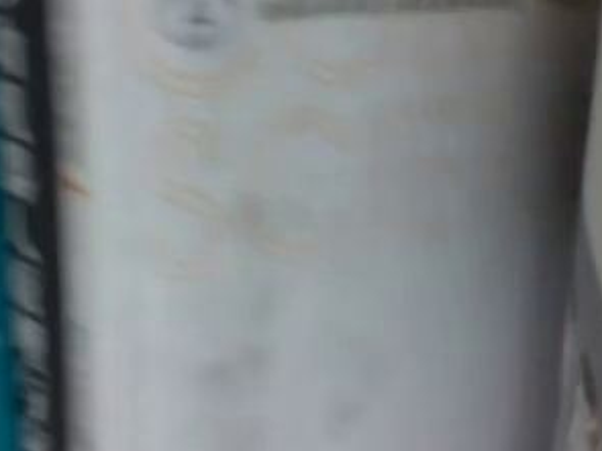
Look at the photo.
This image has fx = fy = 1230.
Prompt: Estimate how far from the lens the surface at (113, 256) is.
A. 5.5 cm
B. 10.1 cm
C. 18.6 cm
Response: C.

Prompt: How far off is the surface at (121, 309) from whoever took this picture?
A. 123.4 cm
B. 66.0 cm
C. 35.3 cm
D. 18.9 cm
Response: D.

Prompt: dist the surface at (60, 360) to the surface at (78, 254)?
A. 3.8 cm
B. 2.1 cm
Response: B.

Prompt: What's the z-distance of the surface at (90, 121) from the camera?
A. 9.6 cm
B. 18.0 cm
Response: B.

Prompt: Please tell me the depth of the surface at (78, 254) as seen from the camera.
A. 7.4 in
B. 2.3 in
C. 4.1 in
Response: A.

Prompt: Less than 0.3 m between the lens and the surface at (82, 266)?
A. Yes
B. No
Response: A.

